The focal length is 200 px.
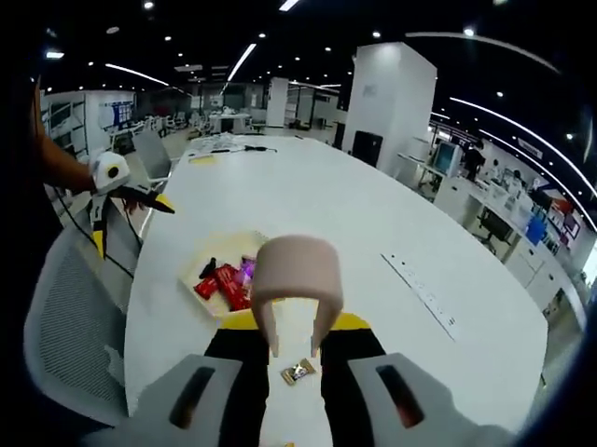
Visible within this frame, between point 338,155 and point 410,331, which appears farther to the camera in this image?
point 338,155

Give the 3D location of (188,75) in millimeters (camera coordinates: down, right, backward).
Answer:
(-5080, -3619, -4455)

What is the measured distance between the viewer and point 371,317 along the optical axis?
1.031 ft

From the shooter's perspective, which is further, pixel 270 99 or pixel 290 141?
pixel 270 99

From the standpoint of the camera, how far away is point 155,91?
427.5 cm

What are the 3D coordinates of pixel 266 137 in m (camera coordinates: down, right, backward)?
(-0.807, -0.270, -1.655)

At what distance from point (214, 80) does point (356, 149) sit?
18.897 feet

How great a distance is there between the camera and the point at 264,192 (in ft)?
2.21

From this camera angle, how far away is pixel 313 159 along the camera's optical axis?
3.755 ft

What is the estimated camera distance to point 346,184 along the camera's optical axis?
846 millimetres

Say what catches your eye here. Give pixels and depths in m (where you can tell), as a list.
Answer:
- cream hexagonal plate (200,266): 0.349 m
- power strip (420,291): 0.370 m
- grey mesh chair (65,326)
- small wrapped candy (298,372): 0.222 m

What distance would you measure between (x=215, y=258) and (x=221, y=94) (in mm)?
7146

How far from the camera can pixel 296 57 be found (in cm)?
387.0

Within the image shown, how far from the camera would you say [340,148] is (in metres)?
3.50

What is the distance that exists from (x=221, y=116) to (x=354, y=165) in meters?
4.90

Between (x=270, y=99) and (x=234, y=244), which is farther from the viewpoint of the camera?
(x=270, y=99)

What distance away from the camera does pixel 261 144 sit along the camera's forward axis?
134.2 centimetres

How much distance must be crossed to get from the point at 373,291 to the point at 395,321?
3.21 inches
